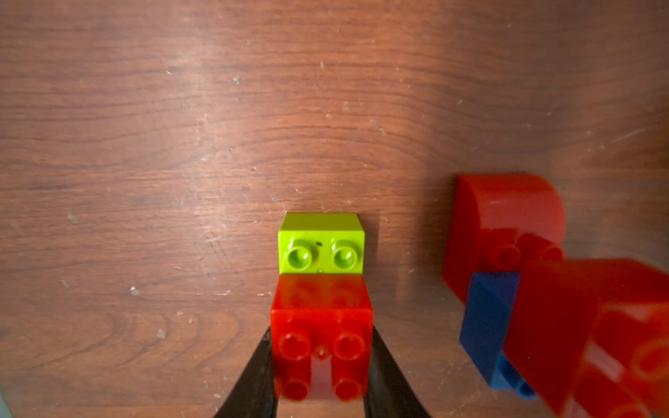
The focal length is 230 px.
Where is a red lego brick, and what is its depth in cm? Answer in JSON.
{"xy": [321, 315], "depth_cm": 7.2}
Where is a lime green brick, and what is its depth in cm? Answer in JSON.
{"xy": [321, 240], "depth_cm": 8.6}
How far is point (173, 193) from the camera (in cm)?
9.9
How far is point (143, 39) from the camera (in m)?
0.08
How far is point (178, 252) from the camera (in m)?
0.11
